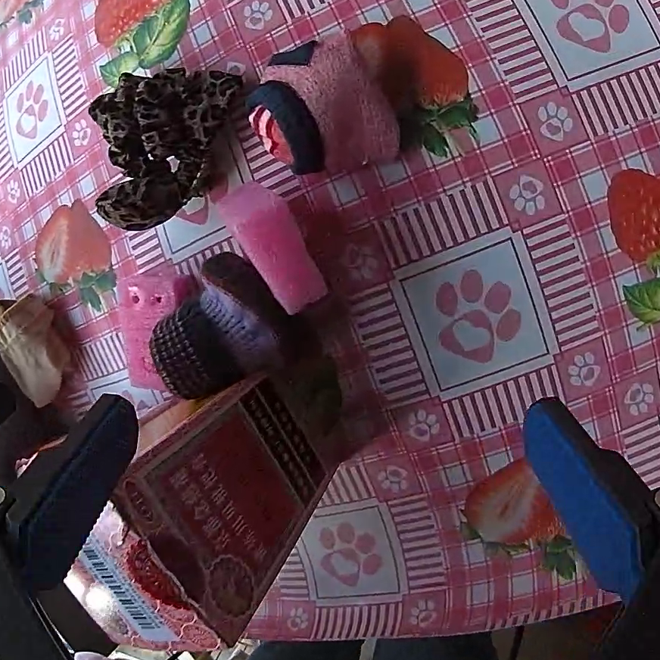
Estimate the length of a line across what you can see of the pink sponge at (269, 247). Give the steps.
Physical size: about 2.2 cm
Edge pixels: (250, 260), (298, 229)
Size in the image = sqrt((298 - 250)^2 + (260 - 229)^2) = 57 px
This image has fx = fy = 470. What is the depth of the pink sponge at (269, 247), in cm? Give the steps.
Distance = focal length * physical size / size in the image = 470 * 2.2 / 57 = 18.1 cm
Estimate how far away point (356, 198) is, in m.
0.24
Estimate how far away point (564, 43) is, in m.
0.20
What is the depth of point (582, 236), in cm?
20.9
